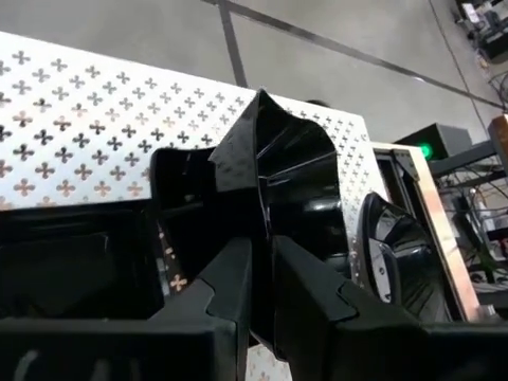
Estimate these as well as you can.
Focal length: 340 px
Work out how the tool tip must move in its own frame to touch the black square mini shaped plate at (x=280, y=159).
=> 0.6 centimetres right / 2.5 centimetres up / 2.5 centimetres forward.
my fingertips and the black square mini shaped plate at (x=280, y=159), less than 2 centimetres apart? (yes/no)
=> No.
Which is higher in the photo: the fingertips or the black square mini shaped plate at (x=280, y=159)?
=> The black square mini shaped plate at (x=280, y=159).
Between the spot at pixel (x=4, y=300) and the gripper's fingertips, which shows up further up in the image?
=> The gripper's fingertips.
